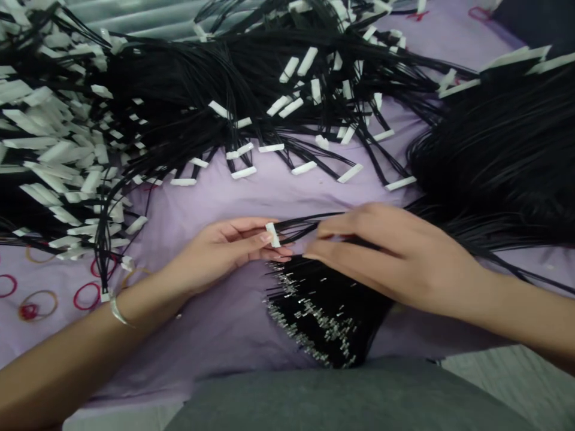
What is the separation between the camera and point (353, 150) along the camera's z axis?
263 millimetres

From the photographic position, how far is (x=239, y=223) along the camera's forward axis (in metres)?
0.186

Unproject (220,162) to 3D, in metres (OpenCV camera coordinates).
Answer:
(-0.089, -0.093, 0.237)

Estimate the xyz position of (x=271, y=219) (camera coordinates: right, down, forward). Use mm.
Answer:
(-18, 5, 196)

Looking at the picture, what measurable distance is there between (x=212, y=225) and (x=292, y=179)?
12.8 cm

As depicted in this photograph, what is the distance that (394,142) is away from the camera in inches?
10.43

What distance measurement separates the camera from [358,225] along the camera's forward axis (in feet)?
0.392

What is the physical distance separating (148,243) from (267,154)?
8.32 inches

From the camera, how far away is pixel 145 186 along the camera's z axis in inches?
8.57

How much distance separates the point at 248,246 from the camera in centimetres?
17.1

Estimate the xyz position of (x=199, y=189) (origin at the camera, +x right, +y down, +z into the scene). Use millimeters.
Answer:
(-113, -44, 226)

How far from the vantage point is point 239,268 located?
0.669 feet

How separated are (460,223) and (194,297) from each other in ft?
0.947

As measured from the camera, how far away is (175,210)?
212 millimetres

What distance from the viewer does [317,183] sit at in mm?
245

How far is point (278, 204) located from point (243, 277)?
0.118 metres

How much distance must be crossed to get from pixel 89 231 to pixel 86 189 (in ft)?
0.181

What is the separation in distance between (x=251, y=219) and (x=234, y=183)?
0.258 ft
